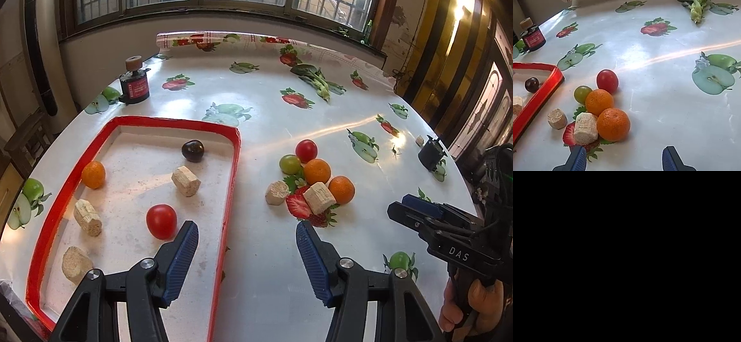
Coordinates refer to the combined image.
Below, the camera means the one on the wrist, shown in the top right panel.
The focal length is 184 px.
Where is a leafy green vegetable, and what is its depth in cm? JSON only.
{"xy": [695, 6], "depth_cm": 34.8}
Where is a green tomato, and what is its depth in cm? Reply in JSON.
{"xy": [583, 94], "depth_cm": 24.3}
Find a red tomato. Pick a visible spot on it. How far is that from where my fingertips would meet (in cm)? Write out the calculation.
Where the fingertips would meet: at (624, 153), depth ≈ 12.9 cm
Red tomato: at (607, 81), depth ≈ 24.1 cm
Ahead = object depth - fingertip depth = 24.1 - 12.9 = 11.2 cm
Right of the fingertips ≈ -2.1 cm
Down from the fingertips ≈ -6.4 cm
Straight-line distance = √(ahead² + right² + down²) = √(11.2² + (-2.1)² + (-6.4)²) = 13.1 cm
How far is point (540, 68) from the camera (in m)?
0.329
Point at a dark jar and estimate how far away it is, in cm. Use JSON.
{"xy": [533, 39], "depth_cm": 44.0}
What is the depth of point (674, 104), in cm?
21.8
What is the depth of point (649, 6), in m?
0.455
